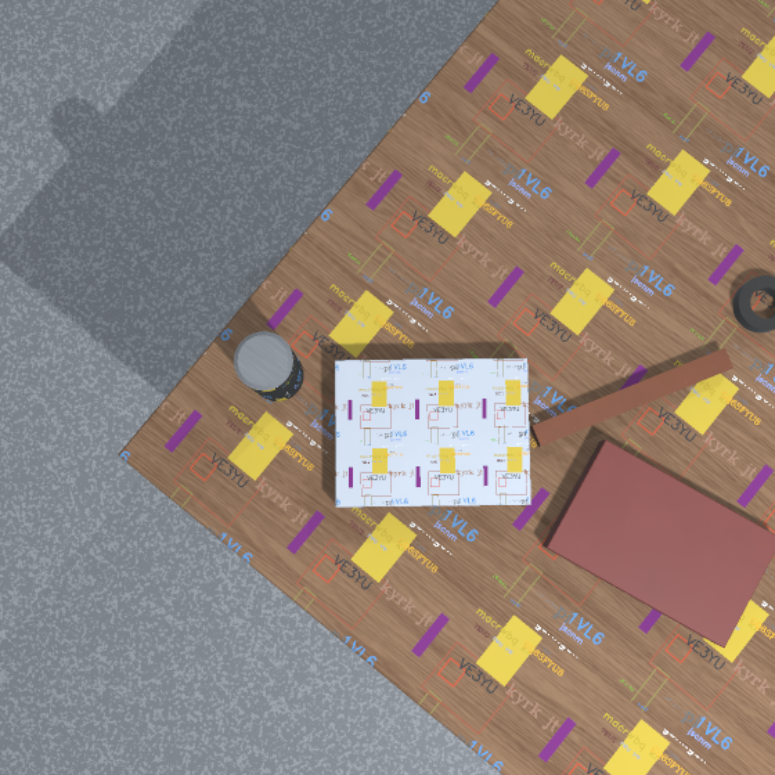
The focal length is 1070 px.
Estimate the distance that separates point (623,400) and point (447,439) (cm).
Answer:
18.1 centimeters
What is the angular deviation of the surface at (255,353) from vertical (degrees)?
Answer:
90 deg
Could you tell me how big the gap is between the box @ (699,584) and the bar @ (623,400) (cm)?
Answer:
1.7 centimeters
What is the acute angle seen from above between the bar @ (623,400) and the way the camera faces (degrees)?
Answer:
68 deg
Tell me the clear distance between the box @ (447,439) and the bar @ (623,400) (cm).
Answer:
0.6 centimeters
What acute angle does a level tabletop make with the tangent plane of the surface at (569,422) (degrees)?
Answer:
0 deg
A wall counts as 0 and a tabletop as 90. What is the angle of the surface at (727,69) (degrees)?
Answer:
90 deg
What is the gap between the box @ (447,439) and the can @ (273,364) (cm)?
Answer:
3.3 centimeters
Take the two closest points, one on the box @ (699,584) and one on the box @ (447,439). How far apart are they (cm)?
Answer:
3.4 centimeters
